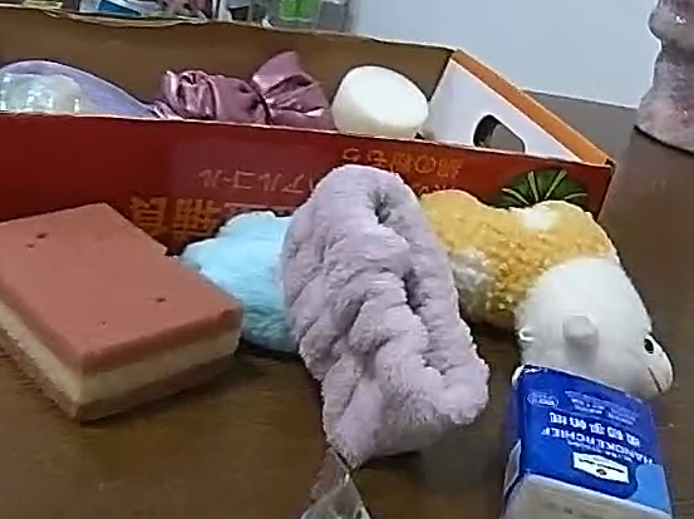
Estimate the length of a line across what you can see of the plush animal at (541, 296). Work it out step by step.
Real span ≈ 6.5 cm
Opposite edges: (487, 323), (618, 258)
Apparent span = √((618 - 487)² + (323 - 258)²) = 146 px
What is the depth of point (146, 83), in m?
0.576
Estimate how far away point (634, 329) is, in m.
0.369
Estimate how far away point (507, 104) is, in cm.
55.8
